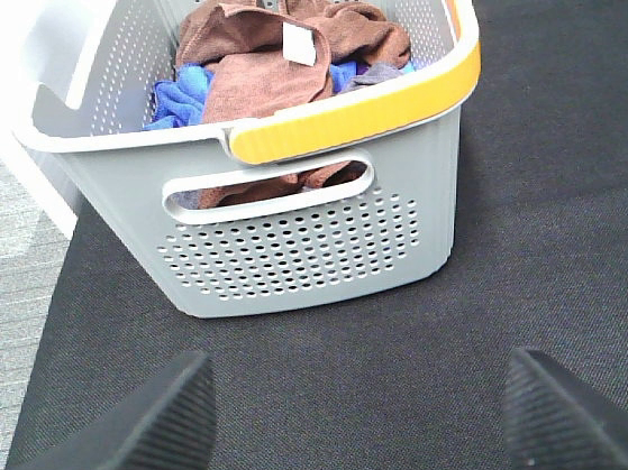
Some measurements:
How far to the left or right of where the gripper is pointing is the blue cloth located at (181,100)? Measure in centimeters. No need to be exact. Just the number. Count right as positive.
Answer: -15
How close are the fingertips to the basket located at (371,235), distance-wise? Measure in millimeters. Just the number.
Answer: 257
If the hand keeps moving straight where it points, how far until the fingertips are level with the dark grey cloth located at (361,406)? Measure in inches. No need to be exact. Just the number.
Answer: 8
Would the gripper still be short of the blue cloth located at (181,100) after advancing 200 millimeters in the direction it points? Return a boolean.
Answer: true
